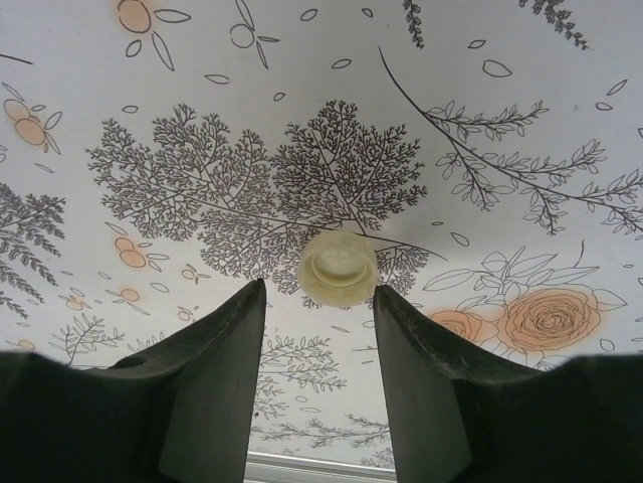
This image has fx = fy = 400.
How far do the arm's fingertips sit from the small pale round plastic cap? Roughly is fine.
12 millimeters
